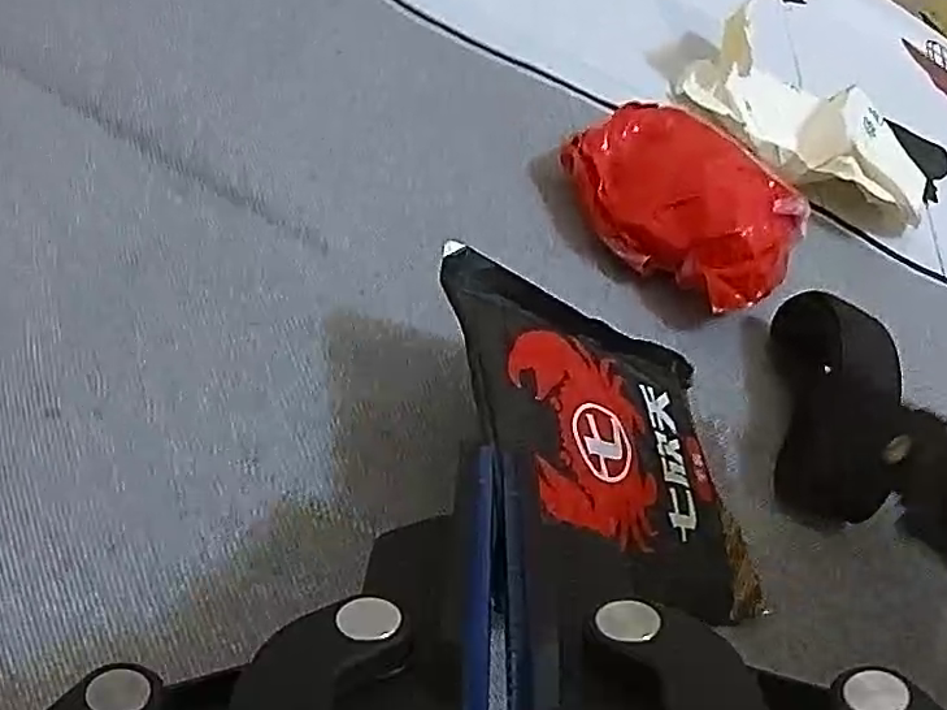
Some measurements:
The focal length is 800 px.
if the fingers only open to 180mm, is the crumpled red plastic bag at (682, 208) narrow enough for them?
Yes.
Which direction must the crumpled red plastic bag at (682, 208) be moved, horizontally, to be centred in the photograph?
Left.
With the camera as the reference point, is the crumpled cream paper wrapper at (799, 124) closer or farther than the crumpled red plastic bag at (682, 208)?
Farther.
Which way does the crumpled cream paper wrapper at (799, 124) need to move, left or right, to be horizontally centred in the photo?
Left.
